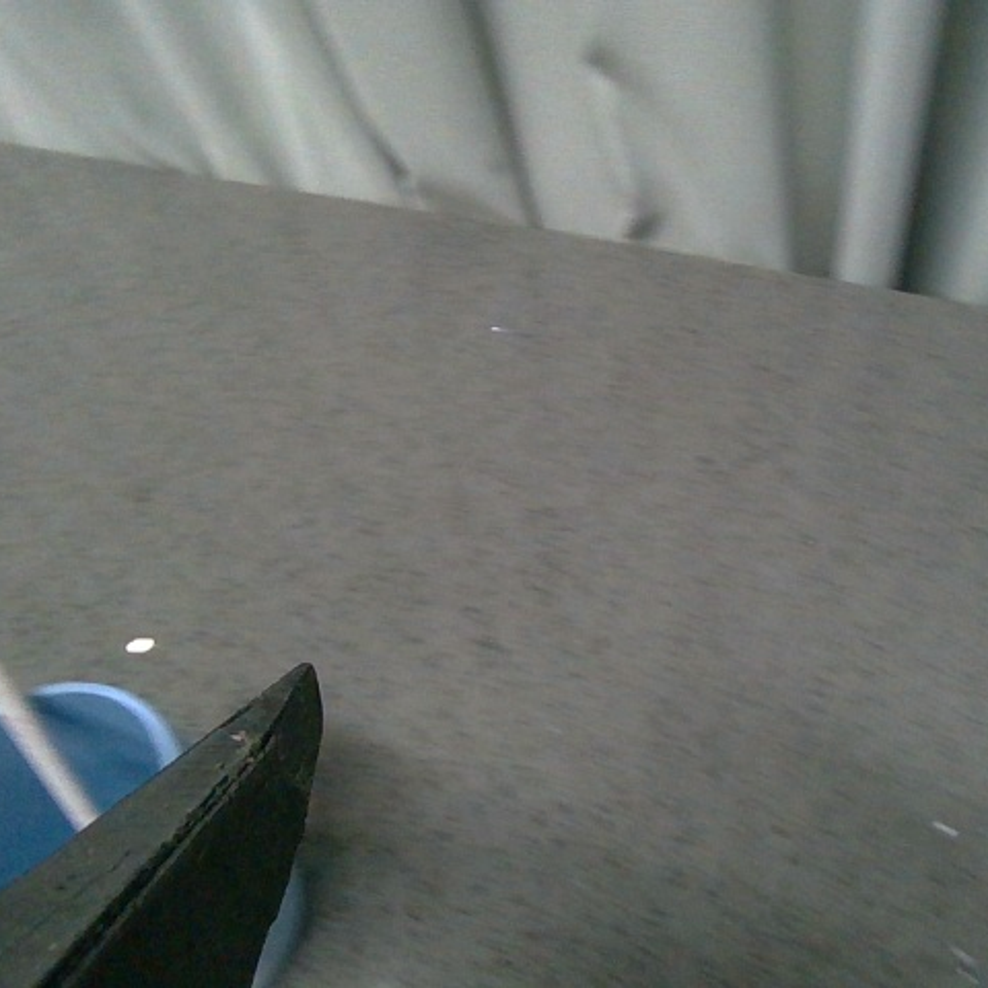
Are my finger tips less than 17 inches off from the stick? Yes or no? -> yes
